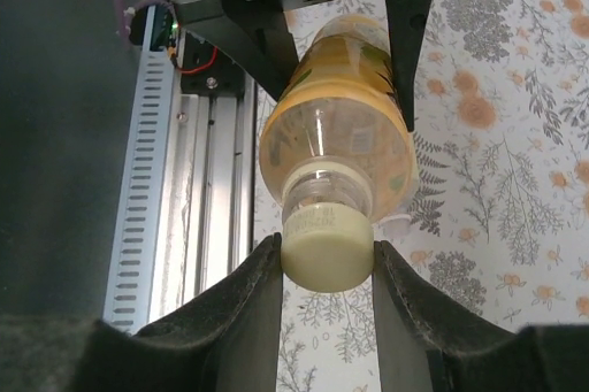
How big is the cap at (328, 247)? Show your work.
Real span ≈ 2.8 cm
Edge pixels: (281, 247), (373, 247)
Apparent span = 373 - 281 = 92 px
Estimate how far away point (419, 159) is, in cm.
50.0
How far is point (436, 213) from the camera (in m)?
0.477
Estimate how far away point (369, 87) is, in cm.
17.9
